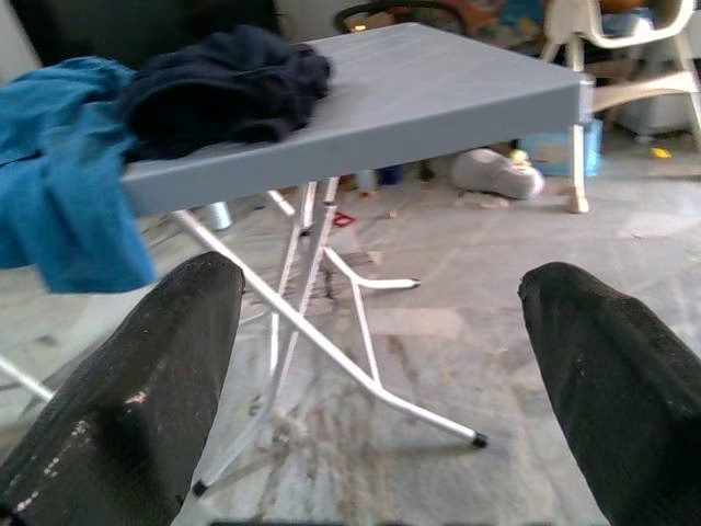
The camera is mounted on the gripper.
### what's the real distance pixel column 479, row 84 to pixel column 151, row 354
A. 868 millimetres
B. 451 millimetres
B. 451 millimetres

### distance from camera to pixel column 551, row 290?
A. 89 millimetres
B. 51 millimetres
A. 89 millimetres

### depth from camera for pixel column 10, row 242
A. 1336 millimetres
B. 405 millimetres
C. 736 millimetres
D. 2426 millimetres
B. 405 millimetres

